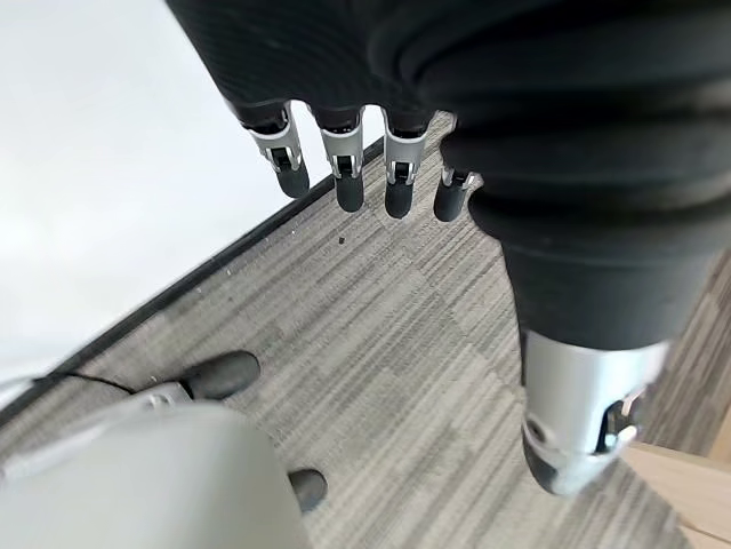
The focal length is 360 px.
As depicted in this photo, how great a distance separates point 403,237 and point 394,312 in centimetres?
15.0

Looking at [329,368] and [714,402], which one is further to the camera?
[714,402]

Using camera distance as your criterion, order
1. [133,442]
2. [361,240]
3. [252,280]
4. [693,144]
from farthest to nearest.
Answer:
[361,240] > [252,280] > [133,442] > [693,144]

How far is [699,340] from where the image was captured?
1051 millimetres

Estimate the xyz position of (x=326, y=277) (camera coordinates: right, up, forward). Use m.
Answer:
(-0.084, 0.029, 0.631)

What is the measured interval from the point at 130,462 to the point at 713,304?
148.4 centimetres

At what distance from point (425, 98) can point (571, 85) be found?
26 millimetres

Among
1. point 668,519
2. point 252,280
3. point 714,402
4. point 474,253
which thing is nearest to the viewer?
point 252,280

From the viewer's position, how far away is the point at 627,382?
0.206ft

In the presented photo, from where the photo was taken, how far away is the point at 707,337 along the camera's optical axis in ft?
3.504

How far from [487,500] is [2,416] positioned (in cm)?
78.6

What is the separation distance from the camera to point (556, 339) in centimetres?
6.5

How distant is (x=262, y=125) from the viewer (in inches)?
4.82

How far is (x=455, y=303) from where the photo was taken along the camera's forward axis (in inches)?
28.33

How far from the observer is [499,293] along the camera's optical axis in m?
0.769

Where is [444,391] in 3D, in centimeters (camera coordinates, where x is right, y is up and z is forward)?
(13.6, -18.7, 68.4)

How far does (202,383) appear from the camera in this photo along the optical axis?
1.758ft

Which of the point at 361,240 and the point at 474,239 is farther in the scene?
the point at 474,239

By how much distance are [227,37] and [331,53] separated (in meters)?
0.019

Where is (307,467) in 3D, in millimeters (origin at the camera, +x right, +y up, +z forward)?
(-106, -278, 576)

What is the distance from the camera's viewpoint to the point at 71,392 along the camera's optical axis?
0.510m

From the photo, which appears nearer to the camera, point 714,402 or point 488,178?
point 488,178

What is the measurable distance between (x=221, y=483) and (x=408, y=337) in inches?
20.58
